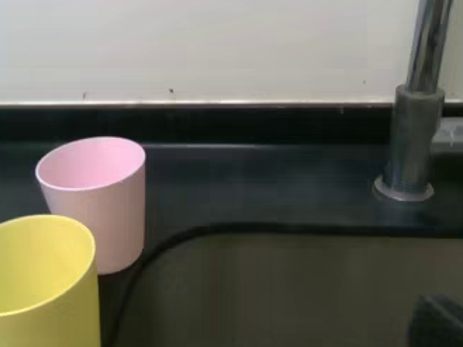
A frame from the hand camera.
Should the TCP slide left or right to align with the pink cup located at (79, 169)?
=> Left.
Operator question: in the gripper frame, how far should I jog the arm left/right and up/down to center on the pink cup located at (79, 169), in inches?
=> Left 3.4 in, down 4.3 in.
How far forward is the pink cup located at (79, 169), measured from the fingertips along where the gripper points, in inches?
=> 9.2 in.
